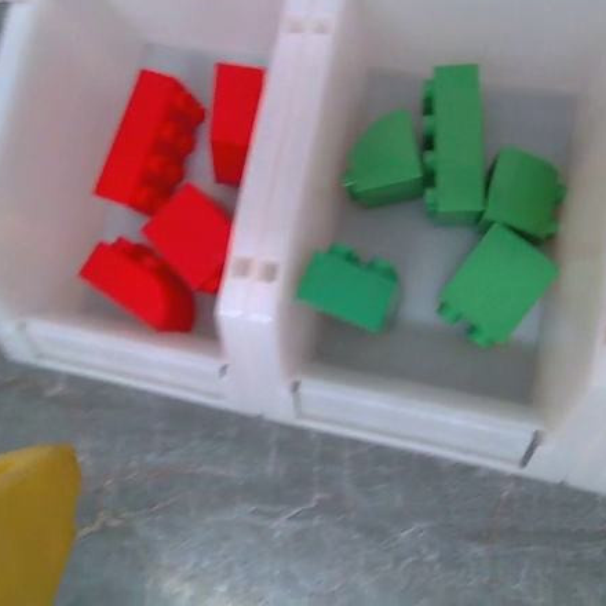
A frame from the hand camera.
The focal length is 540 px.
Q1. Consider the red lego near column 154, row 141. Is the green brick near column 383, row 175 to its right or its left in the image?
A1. right

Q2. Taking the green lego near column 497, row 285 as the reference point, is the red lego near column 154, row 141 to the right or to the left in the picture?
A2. left

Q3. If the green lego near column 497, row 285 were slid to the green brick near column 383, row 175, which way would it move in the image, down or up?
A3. up

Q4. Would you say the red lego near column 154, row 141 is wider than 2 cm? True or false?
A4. true

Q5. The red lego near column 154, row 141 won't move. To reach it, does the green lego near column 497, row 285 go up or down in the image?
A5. up

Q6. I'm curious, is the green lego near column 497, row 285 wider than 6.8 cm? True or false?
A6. false

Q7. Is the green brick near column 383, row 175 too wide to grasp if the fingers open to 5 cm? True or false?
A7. false

